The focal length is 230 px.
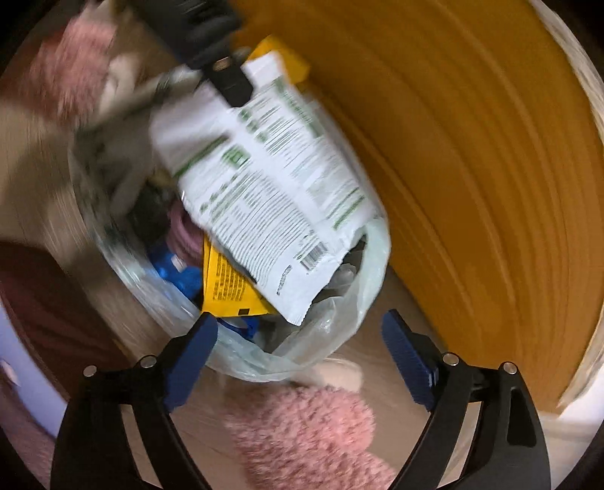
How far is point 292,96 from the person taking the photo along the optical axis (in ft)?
0.425

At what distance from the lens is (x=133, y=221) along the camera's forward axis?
15.6cm

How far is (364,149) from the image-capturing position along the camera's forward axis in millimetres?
204

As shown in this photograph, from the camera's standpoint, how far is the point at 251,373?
0.532ft

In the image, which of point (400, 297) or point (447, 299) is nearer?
point (447, 299)

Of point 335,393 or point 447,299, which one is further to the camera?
point 447,299

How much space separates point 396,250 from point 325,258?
172mm

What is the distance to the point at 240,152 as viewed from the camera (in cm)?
11.7

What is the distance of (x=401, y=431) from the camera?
413mm

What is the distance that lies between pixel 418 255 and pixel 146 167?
30.5cm

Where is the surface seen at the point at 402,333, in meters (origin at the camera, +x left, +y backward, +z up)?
(-0.045, -0.091, -0.037)

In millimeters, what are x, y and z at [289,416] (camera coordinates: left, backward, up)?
(11, -184, -163)

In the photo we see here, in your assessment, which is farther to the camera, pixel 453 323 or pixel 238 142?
pixel 453 323

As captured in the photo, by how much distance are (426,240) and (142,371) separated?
0.270 metres

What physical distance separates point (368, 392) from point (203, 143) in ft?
1.547

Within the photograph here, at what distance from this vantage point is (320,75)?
16.5 centimetres

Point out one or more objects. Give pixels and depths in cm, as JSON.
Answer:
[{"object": "white wrapper", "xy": [264, 196], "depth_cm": 12.9}, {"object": "pink fluffy slipper", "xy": [310, 434], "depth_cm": 16.4}, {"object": "bag", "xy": [340, 313], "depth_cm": 17.4}]

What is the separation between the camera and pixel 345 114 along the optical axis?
0.610ft
